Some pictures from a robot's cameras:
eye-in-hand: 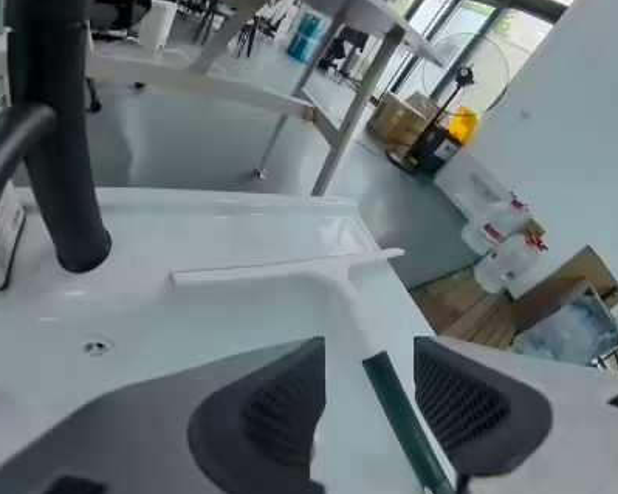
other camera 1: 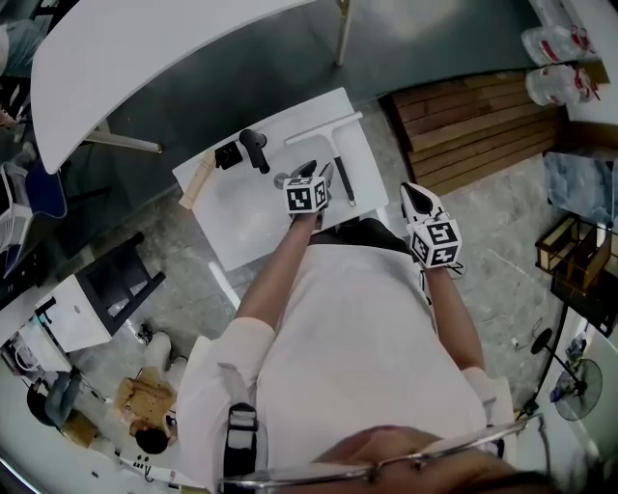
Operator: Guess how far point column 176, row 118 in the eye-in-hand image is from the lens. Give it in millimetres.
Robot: Its depth is about 1089 millimetres.
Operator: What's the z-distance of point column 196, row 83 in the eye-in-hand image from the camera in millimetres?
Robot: Looks like 492 millimetres.
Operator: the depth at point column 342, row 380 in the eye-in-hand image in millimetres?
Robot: The camera is 190 millimetres from point column 342, row 380 in the eye-in-hand image.
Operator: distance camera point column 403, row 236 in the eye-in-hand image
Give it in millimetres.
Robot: 1351 millimetres from the camera.
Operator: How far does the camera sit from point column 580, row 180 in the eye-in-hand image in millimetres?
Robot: 1118 millimetres from the camera.
